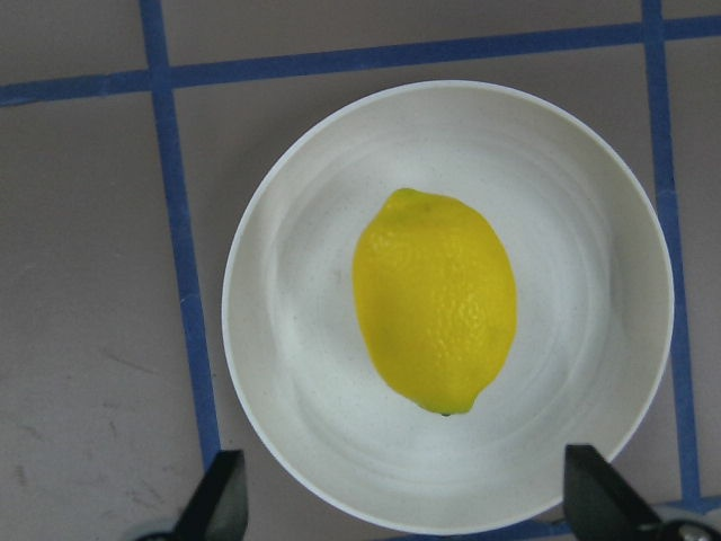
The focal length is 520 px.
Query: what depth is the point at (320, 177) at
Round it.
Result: 24 centimeters.
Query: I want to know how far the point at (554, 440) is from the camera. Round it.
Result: 25 centimeters.
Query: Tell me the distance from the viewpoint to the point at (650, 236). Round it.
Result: 23 centimeters.
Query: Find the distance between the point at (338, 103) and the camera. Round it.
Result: 25 centimeters.
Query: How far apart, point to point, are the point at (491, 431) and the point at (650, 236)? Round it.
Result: 12 centimeters.
